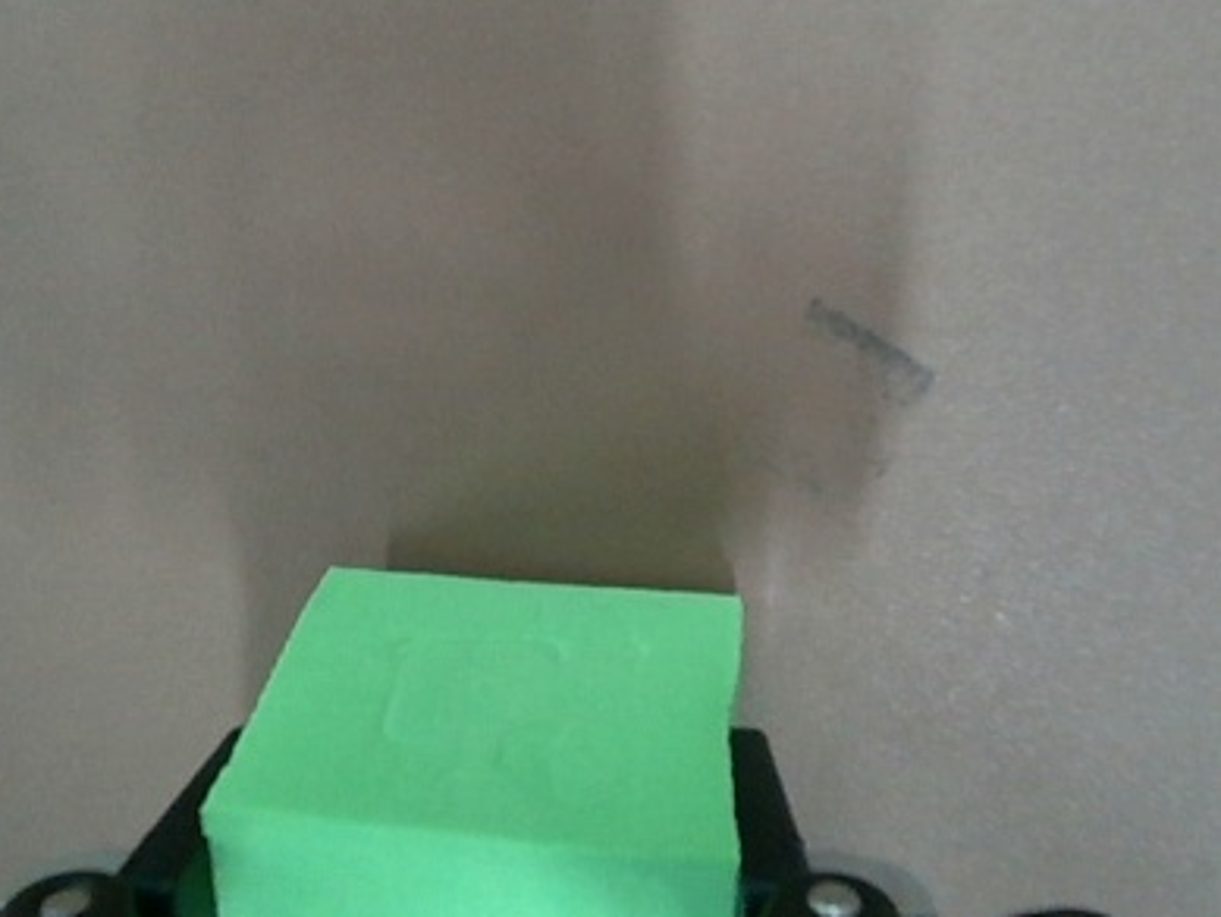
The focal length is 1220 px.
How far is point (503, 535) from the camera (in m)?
0.181
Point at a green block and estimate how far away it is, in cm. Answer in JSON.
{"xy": [472, 833], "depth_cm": 12.0}
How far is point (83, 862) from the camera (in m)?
0.205
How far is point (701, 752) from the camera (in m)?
0.137
